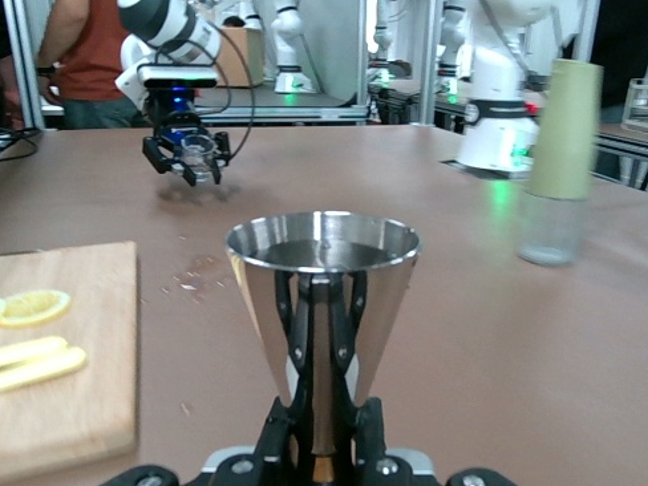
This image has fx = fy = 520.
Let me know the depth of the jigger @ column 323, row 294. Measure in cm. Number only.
10.7
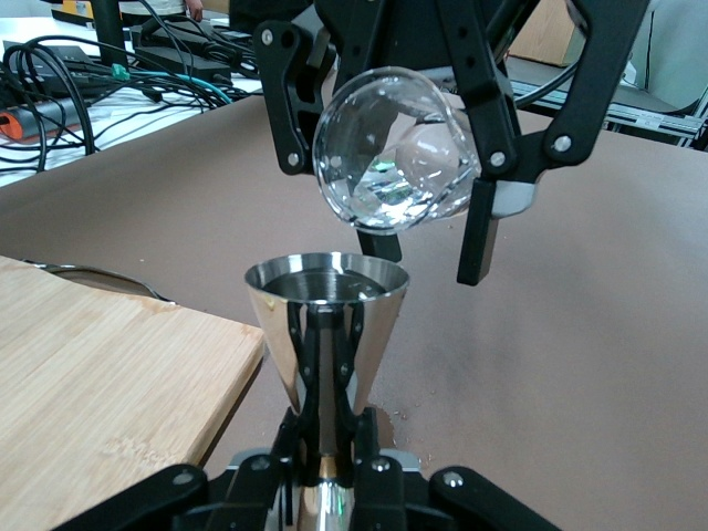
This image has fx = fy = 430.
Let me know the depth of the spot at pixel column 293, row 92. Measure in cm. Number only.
19.1
